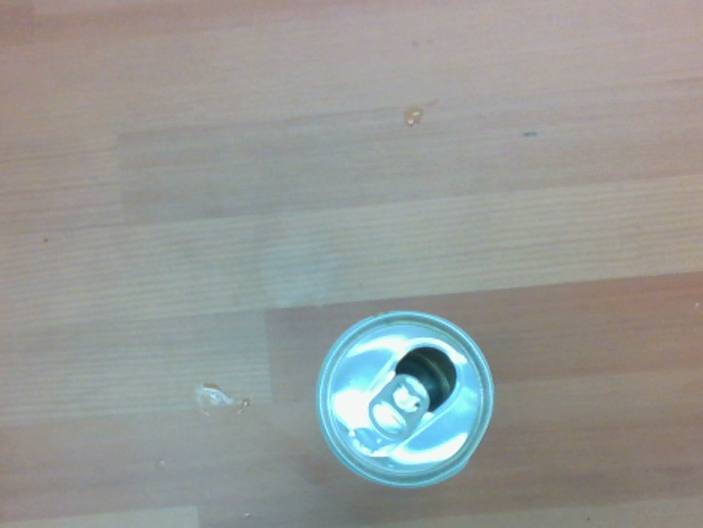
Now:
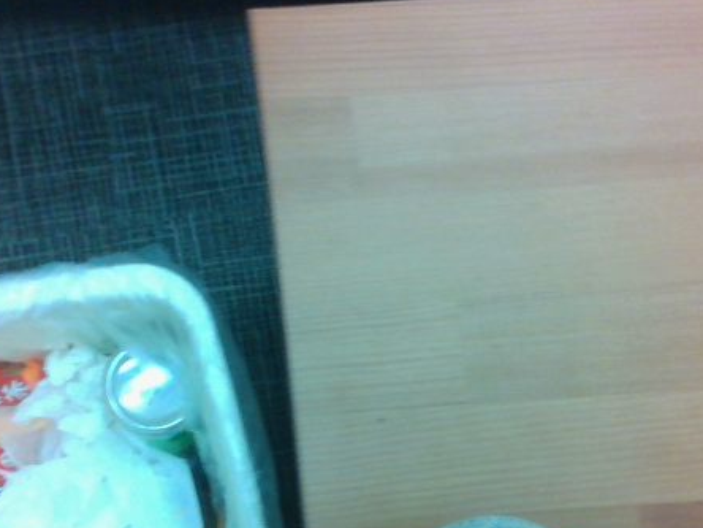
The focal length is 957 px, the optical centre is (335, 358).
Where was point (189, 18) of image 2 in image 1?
out of view
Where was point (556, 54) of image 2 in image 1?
out of view
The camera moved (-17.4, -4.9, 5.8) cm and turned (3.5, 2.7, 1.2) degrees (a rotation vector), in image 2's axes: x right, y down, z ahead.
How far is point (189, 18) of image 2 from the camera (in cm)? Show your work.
Same point in image 1: out of view, so can't triangulate
Depth by eye ~ 82.1 cm
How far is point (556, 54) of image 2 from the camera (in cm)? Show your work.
Same point in image 1: out of view, so can't triangulate
Depth by eye ~ 39.0 cm
